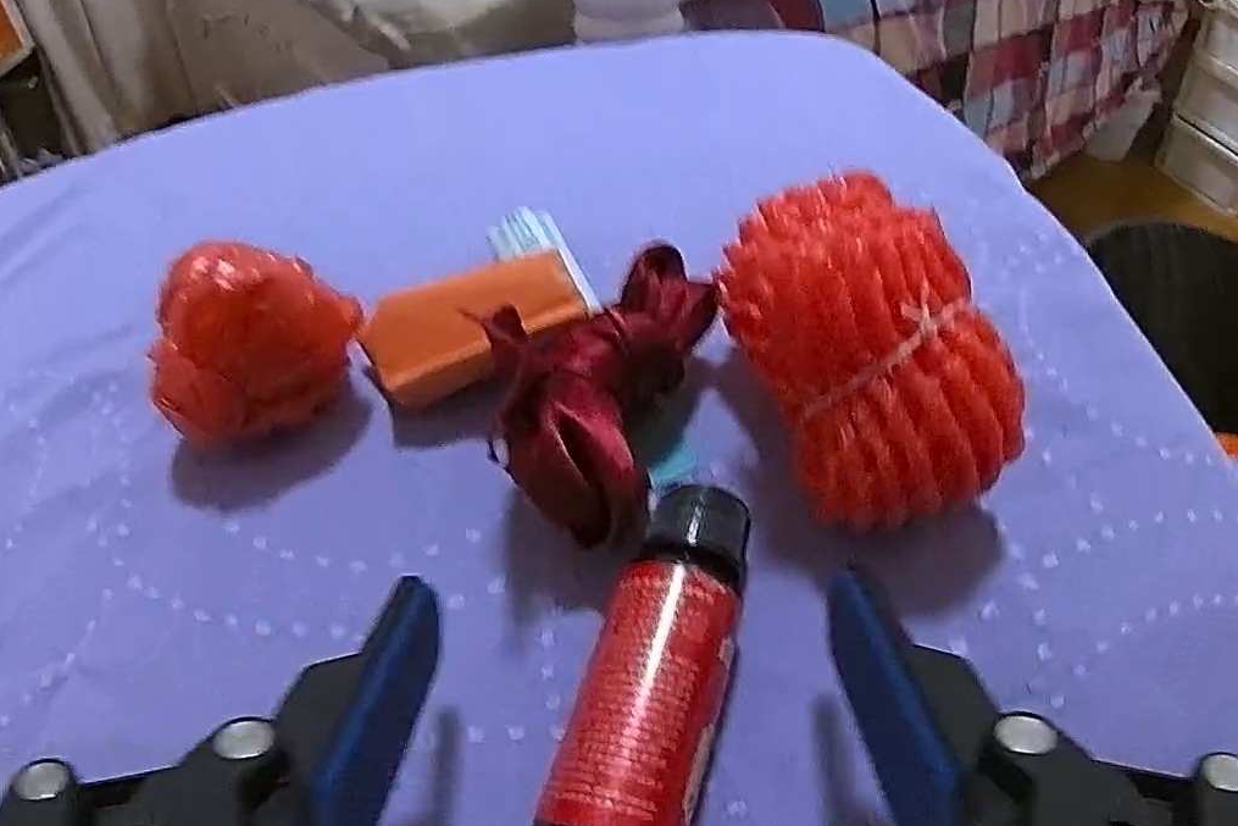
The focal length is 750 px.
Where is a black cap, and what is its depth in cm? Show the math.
Location: (701, 521)
Edges: (654, 510), (747, 544)
Size in the image = √((747 - 654)² + (544 - 510)²) = 99 px
Physical size ≈ 1.8 cm
Depth = focal length · physical size / size in the image = 750 · 1.8 / 99 = 13.6 cm
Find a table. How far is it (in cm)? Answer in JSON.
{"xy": [14, 559], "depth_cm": 14.6}
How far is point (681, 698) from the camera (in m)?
0.110
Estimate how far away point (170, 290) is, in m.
0.169
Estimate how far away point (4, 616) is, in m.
0.135
